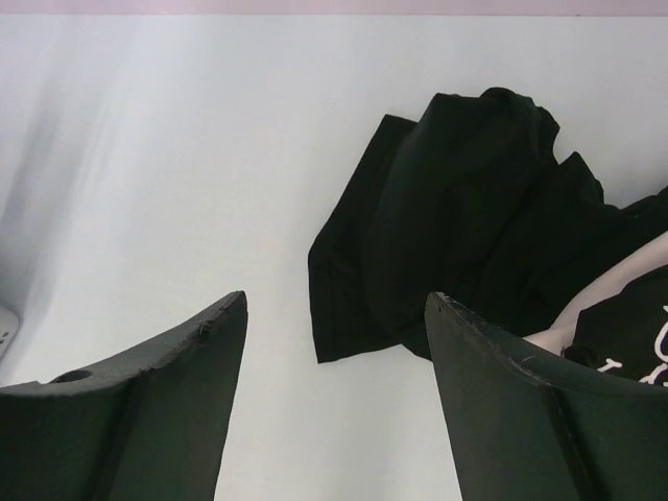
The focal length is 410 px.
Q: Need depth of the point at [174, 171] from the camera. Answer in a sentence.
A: The photo places the point at [174, 171] at a depth of 518 mm.
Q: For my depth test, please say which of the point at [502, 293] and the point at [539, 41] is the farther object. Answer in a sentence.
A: Checking the point at [502, 293] against the point at [539, 41], the farther from the camera turns out to be the point at [539, 41].
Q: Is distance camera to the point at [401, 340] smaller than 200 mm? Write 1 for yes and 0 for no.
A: 0
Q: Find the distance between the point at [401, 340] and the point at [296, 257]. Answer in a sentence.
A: The point at [401, 340] and the point at [296, 257] sit about 147 mm from each other.
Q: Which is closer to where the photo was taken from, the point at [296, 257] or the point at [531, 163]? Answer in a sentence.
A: Checking the point at [296, 257] against the point at [531, 163], the one with less depth is the point at [531, 163].
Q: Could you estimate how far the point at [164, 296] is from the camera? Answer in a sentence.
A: Judging by eye, the point at [164, 296] is 483 mm from the camera.
